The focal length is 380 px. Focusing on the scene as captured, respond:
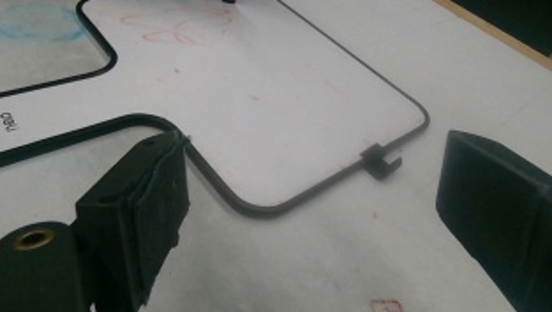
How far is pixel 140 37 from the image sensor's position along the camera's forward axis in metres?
0.240

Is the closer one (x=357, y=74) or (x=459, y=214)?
(x=459, y=214)

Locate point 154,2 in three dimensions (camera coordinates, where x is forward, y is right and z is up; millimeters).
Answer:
(274, -87, 111)

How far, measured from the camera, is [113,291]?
0.227ft

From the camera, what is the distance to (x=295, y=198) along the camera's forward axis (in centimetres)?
18.0

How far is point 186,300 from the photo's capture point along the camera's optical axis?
0.458 feet

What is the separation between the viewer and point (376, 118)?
238 mm

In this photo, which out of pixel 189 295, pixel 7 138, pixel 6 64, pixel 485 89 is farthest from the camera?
pixel 485 89

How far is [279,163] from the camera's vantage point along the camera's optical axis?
0.193m

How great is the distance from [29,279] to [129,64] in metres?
0.185

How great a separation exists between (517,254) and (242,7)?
27.4cm

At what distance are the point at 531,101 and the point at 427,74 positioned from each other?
0.318 feet

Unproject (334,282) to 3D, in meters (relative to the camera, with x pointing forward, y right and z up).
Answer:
(0.158, 0.024, -0.052)

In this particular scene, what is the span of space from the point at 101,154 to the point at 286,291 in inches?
4.04

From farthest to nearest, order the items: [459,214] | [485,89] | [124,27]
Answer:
[485,89] → [124,27] → [459,214]

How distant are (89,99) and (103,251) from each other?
14.8 centimetres

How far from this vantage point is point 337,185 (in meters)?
0.196

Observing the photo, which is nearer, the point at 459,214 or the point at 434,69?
the point at 459,214

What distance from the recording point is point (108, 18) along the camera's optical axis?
24.7 cm

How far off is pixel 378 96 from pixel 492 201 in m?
0.185

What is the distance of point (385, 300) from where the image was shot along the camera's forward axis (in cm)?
15.8

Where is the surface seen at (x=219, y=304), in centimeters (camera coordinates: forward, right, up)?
(14.2, -2.0, -5.4)

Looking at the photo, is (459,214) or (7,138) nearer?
(459,214)
